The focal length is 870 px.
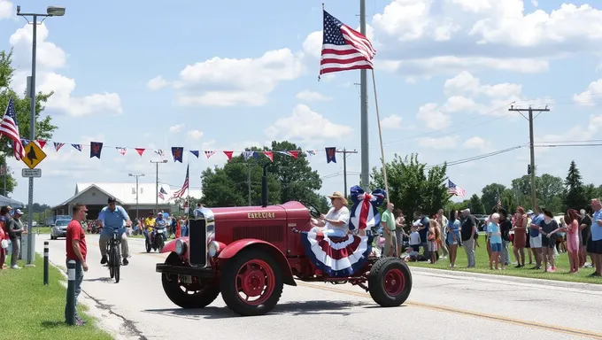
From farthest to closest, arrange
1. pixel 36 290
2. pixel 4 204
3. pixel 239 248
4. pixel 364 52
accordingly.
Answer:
pixel 4 204, pixel 364 52, pixel 36 290, pixel 239 248

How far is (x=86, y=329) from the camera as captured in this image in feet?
35.5

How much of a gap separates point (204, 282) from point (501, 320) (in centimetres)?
461

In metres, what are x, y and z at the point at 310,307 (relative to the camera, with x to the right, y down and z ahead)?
(0.15, 2.20, 13.86)

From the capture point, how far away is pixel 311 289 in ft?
56.6

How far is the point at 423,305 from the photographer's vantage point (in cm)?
1391

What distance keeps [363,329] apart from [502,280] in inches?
378

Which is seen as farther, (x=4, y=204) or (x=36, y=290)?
(x=4, y=204)

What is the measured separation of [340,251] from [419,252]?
16.3 m

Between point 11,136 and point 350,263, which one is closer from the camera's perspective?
point 350,263

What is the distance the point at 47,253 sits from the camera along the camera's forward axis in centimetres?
1605

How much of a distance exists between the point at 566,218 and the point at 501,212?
421 centimetres

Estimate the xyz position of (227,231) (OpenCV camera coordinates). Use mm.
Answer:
(-1128, 939, 13266)

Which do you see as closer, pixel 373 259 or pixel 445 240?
pixel 373 259

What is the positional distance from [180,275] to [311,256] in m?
2.08

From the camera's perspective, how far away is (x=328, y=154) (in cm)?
4634

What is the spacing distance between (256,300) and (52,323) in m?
2.96

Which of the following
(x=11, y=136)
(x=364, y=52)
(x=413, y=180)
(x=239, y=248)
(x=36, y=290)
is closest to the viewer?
(x=239, y=248)

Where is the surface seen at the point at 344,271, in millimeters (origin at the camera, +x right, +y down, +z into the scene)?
(684, 1583, 13570)

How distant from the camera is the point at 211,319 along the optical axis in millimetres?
12484

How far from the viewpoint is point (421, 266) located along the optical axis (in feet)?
82.8

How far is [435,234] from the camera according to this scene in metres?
27.6

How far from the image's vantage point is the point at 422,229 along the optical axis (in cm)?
2847
